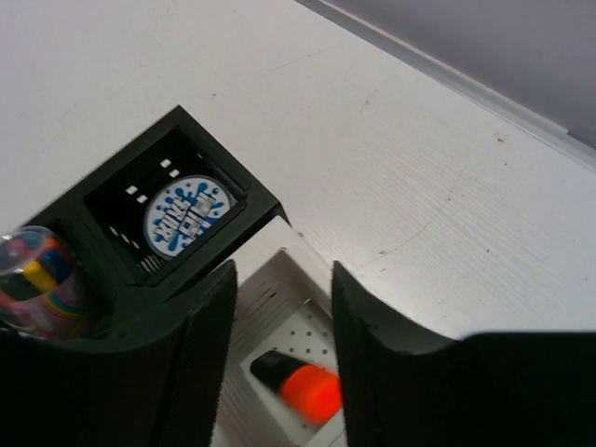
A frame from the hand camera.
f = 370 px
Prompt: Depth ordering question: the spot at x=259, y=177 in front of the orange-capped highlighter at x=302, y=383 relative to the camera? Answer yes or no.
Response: no

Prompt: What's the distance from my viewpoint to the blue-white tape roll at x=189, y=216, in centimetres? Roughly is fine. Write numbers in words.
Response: twenty-five centimetres

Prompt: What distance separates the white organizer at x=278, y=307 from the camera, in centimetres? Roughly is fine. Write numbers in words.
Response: twenty-five centimetres

